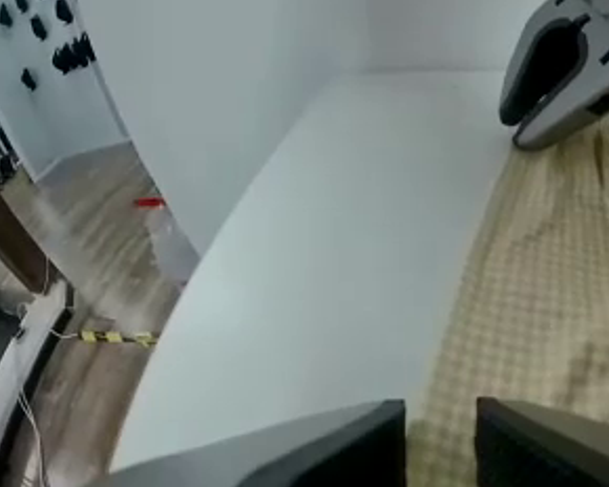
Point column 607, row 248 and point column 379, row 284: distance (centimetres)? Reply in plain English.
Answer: Estimated: 14.2 centimetres.
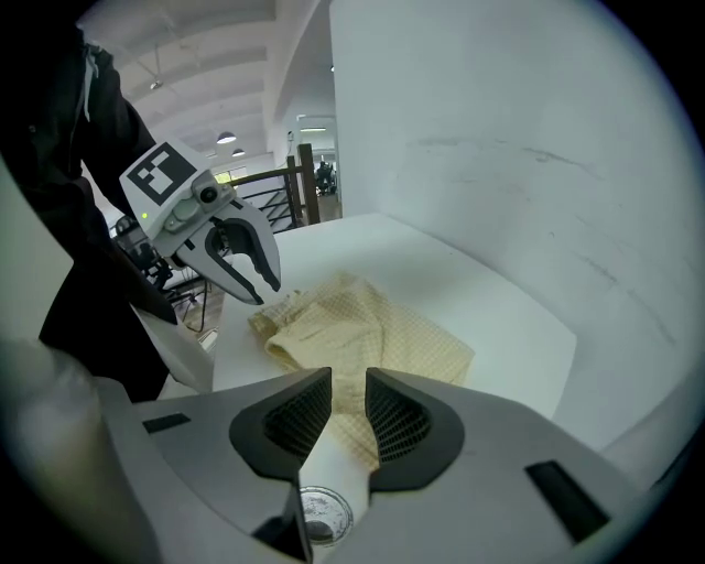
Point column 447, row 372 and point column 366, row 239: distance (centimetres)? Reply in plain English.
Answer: Estimated: 40.3 centimetres.
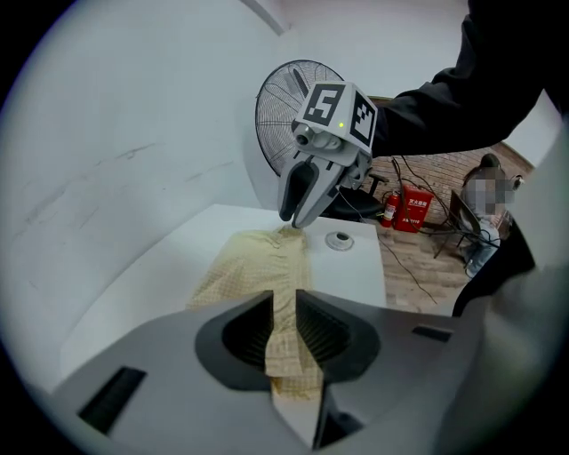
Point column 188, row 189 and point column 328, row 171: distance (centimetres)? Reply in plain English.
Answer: Estimated: 49.1 centimetres.
